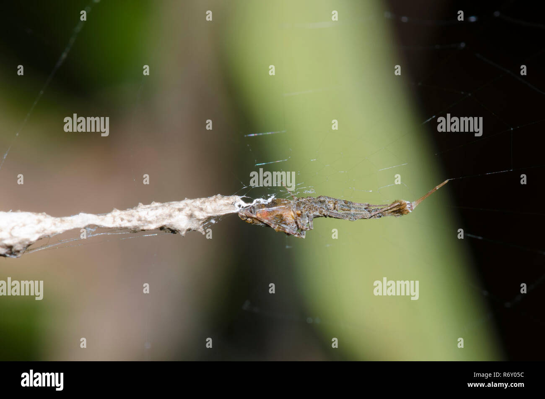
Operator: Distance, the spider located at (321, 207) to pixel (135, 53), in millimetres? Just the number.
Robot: 21
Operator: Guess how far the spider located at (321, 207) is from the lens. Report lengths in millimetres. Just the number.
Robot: 21
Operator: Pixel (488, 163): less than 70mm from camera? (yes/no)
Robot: Yes
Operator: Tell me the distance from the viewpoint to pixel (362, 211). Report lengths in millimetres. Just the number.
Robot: 21
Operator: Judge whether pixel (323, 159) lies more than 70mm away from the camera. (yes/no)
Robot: No
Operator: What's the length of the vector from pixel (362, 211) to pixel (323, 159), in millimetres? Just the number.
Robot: 9
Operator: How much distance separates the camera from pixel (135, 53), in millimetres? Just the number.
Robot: 29
